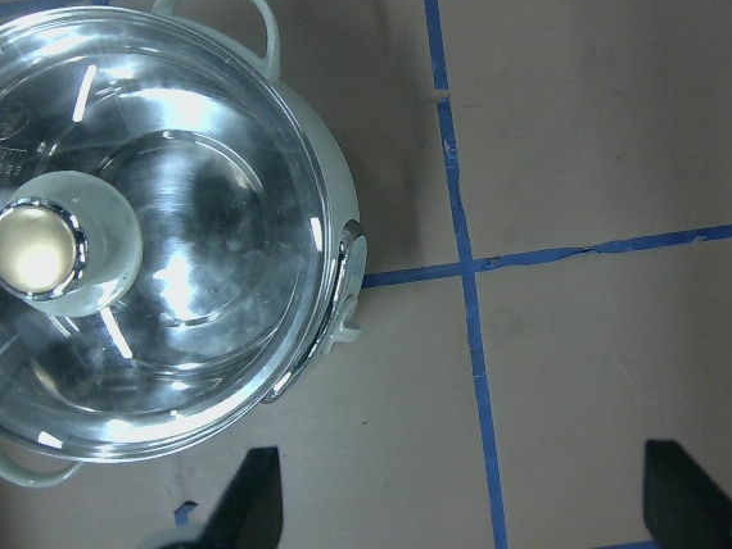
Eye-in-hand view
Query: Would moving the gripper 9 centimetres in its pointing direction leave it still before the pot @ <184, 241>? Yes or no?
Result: yes
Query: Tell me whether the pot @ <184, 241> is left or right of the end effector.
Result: left
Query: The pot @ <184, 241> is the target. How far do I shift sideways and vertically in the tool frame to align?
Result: 14.8 centimetres left and 3.6 centimetres up
